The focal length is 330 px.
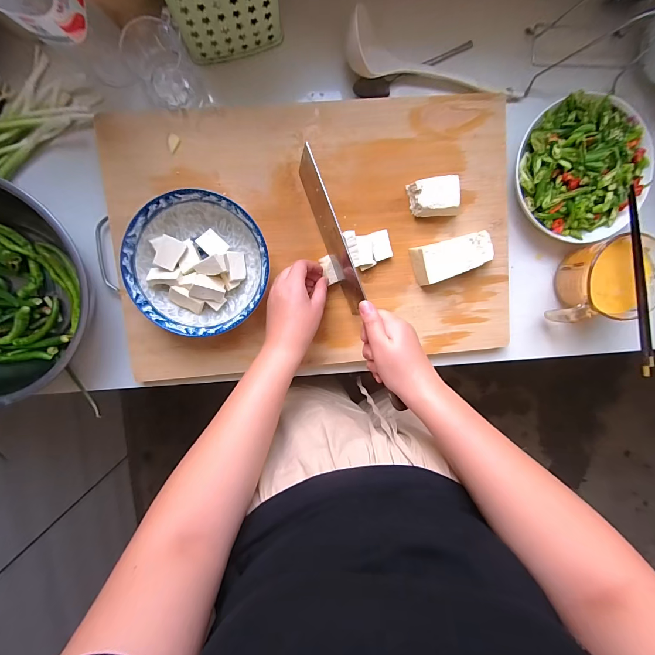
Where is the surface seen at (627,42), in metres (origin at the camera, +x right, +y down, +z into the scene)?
(0.414, -0.393, 0.456)

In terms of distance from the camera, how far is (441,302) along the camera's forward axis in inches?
19.50

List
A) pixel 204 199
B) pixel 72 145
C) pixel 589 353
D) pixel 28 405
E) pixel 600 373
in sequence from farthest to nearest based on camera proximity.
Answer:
pixel 600 373, pixel 28 405, pixel 589 353, pixel 72 145, pixel 204 199

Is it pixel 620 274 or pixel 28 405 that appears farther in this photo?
pixel 28 405

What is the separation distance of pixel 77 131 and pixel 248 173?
0.787 ft

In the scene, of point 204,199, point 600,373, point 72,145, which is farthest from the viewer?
point 600,373

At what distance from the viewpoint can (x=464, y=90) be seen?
1.536 feet

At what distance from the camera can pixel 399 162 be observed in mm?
461

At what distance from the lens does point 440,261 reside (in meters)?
0.458

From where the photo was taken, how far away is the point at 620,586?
9.14 inches

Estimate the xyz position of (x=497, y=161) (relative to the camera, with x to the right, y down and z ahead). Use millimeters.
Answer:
(240, -235, 469)

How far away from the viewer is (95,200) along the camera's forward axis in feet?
1.631

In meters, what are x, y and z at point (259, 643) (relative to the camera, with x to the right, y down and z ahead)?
(-0.044, 0.203, 0.212)

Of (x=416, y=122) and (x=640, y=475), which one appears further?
(x=640, y=475)

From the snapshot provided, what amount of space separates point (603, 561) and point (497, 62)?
2.004 ft

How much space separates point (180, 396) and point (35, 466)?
0.511m

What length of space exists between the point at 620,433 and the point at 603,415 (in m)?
0.115

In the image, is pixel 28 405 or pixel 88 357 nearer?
pixel 88 357

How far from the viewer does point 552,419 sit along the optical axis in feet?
4.272

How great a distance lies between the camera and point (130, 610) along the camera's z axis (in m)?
0.219

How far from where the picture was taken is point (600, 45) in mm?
476

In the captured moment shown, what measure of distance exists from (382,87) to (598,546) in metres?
0.559

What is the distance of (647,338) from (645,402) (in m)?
1.171
